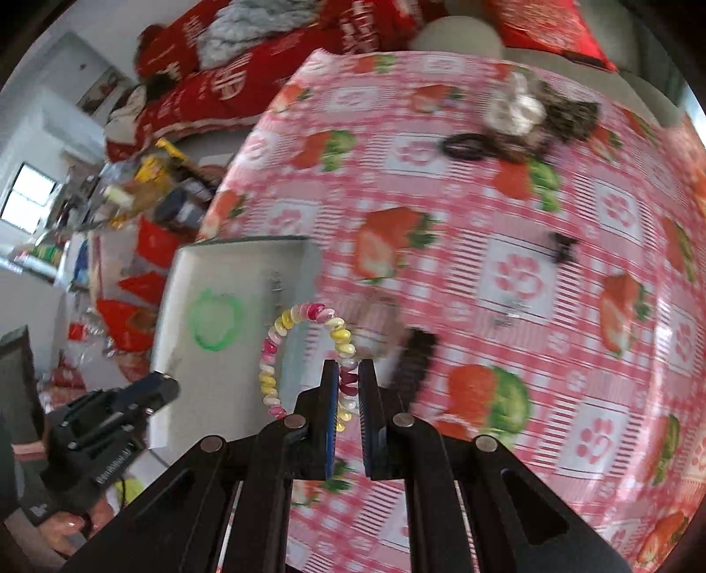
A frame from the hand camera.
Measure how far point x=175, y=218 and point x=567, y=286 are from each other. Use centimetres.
~74 cm

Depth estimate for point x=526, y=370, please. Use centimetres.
~19 cm

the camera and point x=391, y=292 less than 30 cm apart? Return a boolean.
True

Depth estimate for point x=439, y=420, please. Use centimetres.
~20 cm

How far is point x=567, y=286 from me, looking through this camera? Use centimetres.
~19 cm

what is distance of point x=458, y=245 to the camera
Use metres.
~0.23 m

